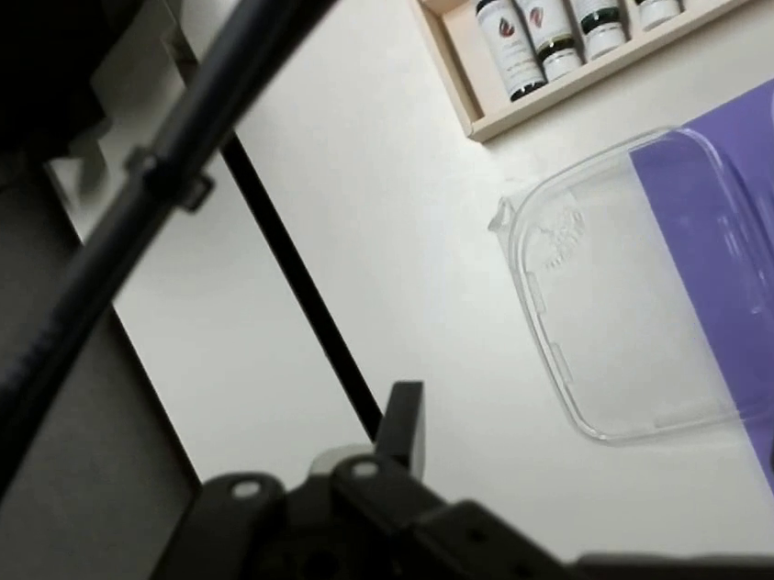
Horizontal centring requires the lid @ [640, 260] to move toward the left.
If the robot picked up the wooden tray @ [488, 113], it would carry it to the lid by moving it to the right in the frame.
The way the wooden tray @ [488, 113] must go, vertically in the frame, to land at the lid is down.
